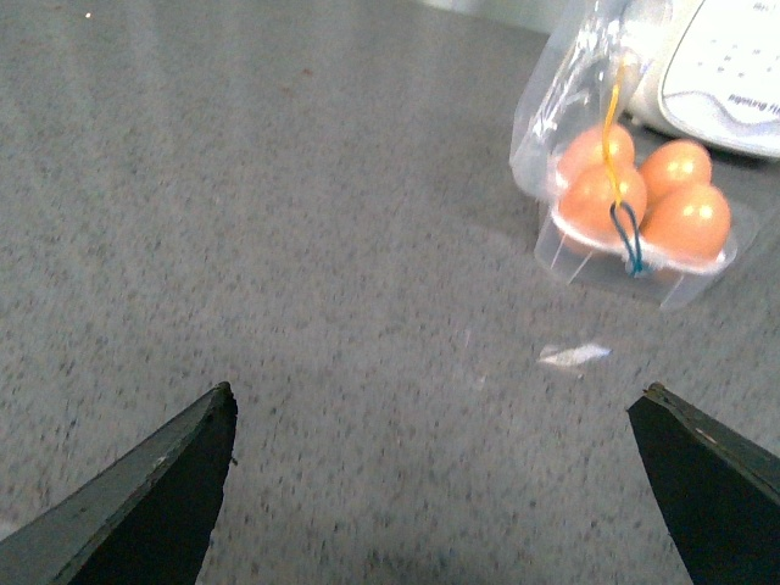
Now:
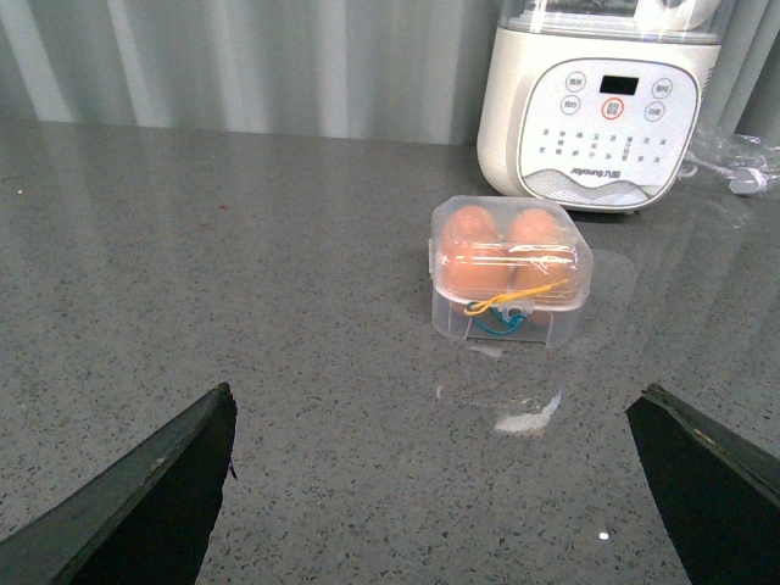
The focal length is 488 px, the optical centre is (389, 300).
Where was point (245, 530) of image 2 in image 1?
[317, 457]
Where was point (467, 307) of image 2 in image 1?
[585, 247]
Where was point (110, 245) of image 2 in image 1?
[183, 97]
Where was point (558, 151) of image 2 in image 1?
[720, 70]
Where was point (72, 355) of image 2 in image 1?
[140, 219]
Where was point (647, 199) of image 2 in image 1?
out of view
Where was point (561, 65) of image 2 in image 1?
out of view
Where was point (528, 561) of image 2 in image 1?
[620, 555]
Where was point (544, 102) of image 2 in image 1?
[724, 2]
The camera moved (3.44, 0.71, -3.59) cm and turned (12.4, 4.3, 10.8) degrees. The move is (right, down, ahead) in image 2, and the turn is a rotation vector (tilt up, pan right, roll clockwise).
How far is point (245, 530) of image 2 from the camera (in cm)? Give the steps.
Same point in image 1: (317, 457)
Lens distortion: small
Corrected for the turn = (317, 457) rotated by (-12.4, -4.3, -10.8) degrees = (315, 603)
Shift in y = 603 − 530 = 73 px
Pixels from centre = 603 − 300 = 303 px
Depth = (focal length × move down − pixels from centre × move ahead) ÷ shift = (488 × 0.71 − 303 × (-3.59)) ÷ 73 = (346.48 − (-1087.77)) ÷ 73 = 1434.25 ÷ 73 = 19.6 cm
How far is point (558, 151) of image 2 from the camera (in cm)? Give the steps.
Same point in image 1: (720, 70)
Lens distortion: small
Corrected for the turn = (720, 70) rotated by (-12.4, -4.3, -10.8) degrees = (612, 149)
Shift in x = 612 − 558 = 54 px
Pixels from centre = 612 − 389 = 223 px
Depth = (focal length × move right − pixels from centre × move ahead) ÷ shift = (488 × 3.44 − 223 × (-3.59)) ÷ 54 = (1678.72 − (-800.57)) ÷ 54 = 2479.29 ÷ 54 = 45.9 cm
